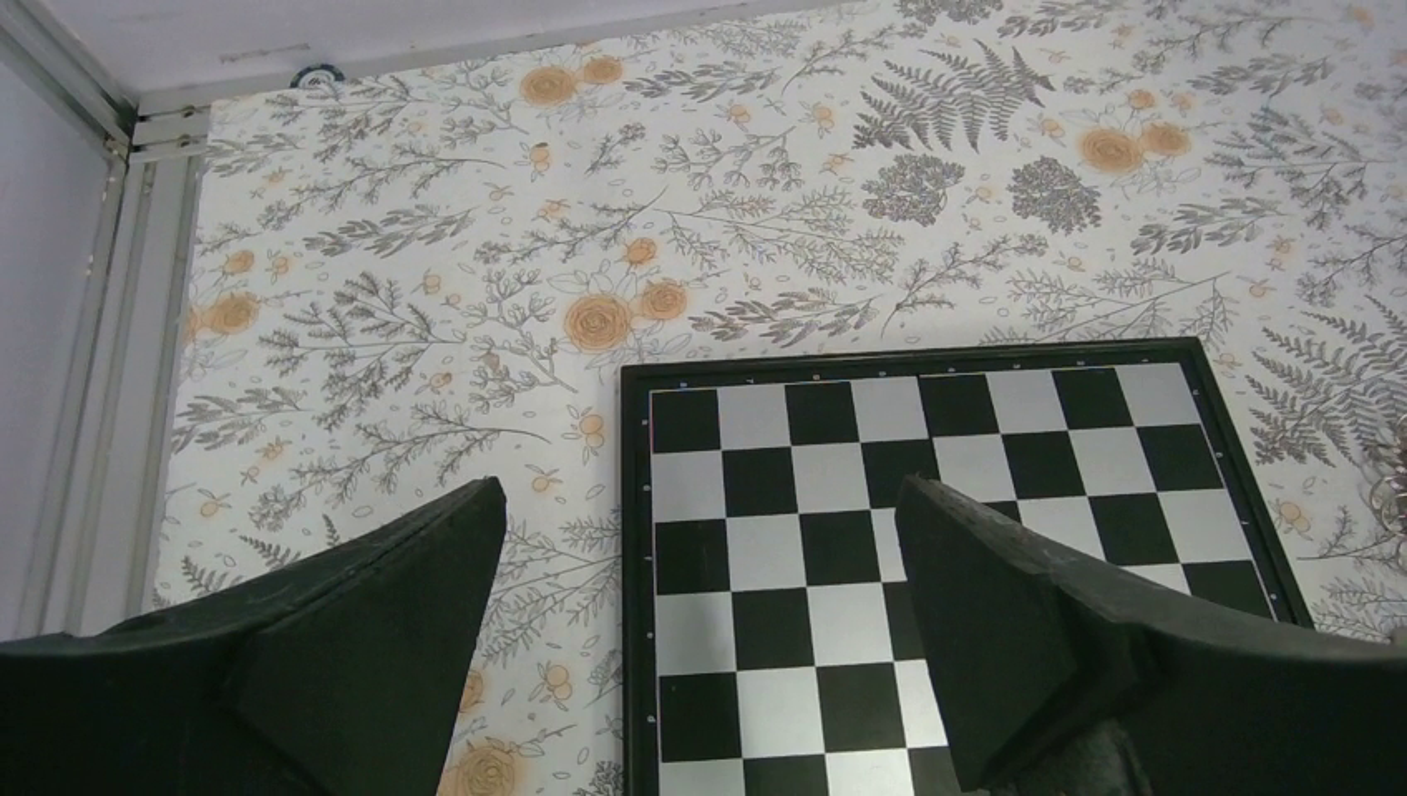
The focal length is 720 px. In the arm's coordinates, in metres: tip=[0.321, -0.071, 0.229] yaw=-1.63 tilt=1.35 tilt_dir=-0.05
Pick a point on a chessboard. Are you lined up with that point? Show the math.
Chessboard: pixel (1077, 435)
Spot straight below the gripper: (705, 644)
Offset right in the image ≈ 0.189 m
Offset up in the image ≈ 0.102 m
Image right, in the arm's axes = (cos(yaw), sin(yaw)) = (cos(-1.63), sin(-1.63)) = (-0.059, -0.998)
Image up, in the arm's axes = (-sin(yaw), cos(yaw)) = (0.998, -0.059)
Move = offset right × image right + offset up × image up = 0.189 × (-0.059, -0.998) + 0.102 × (0.998, -0.059) = (0.091, -0.195) m
New position = tip + move = (0.321, -0.071) + (0.091, -0.195) = (0.412, -0.266) m
Length of the move = √(0.091² + (-0.195)²) = 0.215 m
Lined up (within 0.02 m)? 0.215 ≥ 0.02, so no
